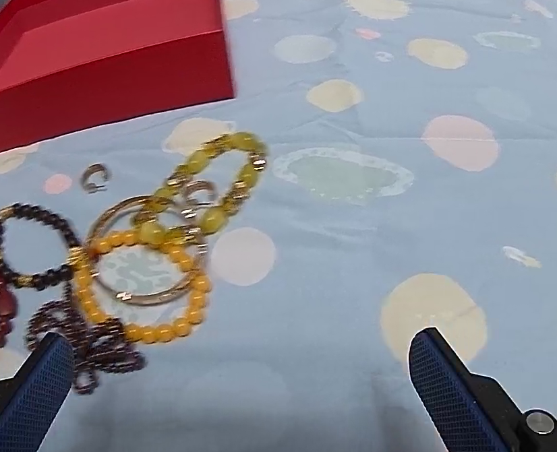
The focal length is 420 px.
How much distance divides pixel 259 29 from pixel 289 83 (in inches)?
3.49

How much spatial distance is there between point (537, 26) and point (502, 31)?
2.23 inches

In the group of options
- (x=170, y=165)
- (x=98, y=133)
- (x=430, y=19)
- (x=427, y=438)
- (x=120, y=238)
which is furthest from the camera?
(x=430, y=19)

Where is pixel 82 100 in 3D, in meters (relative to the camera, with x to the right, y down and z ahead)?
(-0.123, -0.080, 0.236)

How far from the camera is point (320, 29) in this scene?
310 mm

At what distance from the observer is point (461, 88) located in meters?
0.256

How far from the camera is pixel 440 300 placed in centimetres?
16.9

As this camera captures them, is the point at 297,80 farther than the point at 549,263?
Yes

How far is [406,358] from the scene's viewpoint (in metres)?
0.155

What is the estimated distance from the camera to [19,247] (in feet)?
0.657

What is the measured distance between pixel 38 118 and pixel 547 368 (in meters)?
0.318

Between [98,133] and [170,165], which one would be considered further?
[98,133]

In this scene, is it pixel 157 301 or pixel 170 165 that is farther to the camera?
pixel 170 165

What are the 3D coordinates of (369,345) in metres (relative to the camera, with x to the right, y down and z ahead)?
(0.037, 0.047, 0.160)

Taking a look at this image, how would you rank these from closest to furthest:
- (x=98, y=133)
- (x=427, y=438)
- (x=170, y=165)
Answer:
1. (x=427, y=438)
2. (x=170, y=165)
3. (x=98, y=133)

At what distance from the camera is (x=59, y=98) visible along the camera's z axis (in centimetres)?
23.1

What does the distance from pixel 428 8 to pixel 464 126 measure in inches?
7.00

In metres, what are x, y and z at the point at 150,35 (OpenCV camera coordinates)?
(-0.111, -0.170, 0.332)

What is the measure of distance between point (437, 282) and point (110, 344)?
0.145 metres

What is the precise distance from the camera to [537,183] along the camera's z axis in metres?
0.203

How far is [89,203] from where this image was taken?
21.5cm

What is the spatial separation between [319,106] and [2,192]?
211mm

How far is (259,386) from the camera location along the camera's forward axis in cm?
15.2
